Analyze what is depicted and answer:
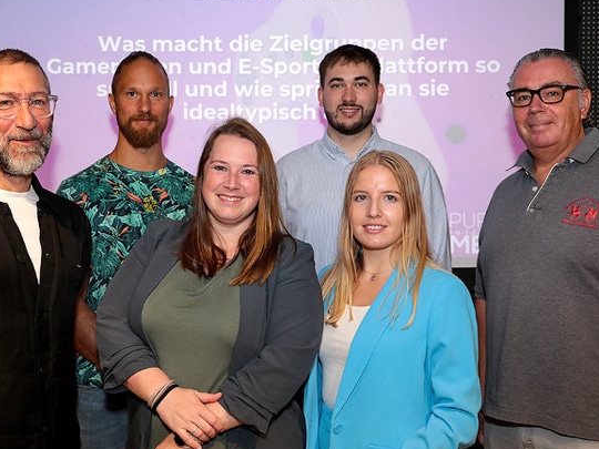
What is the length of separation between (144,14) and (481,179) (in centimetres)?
218

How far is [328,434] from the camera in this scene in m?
2.12

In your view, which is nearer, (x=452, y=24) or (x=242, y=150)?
(x=242, y=150)

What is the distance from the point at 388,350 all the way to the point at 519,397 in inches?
30.1

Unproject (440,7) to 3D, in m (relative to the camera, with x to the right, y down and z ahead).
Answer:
(0.81, -1.25, 4.00)

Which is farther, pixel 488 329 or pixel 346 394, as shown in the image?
pixel 488 329

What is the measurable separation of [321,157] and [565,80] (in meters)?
1.10

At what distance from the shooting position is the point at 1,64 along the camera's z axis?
2.23 m

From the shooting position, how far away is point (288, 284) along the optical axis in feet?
6.73

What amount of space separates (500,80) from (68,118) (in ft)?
8.25

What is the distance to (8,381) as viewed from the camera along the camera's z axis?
2.12 metres

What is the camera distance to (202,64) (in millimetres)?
3973

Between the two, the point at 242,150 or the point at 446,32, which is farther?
the point at 446,32

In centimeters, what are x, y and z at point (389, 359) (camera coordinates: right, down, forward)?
(26, 39, 200)

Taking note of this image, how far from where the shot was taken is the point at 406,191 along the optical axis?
84.1 inches

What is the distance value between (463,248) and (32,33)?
281cm

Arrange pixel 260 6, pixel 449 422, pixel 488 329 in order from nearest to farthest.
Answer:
pixel 449 422 → pixel 488 329 → pixel 260 6

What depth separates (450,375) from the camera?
1.94m

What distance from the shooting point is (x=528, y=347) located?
248cm

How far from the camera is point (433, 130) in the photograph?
4.03 m

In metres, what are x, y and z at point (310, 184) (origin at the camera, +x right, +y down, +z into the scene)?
(0.05, -0.18, 3.15)

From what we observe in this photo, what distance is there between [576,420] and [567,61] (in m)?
1.29

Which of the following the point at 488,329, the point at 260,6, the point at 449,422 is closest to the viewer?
the point at 449,422
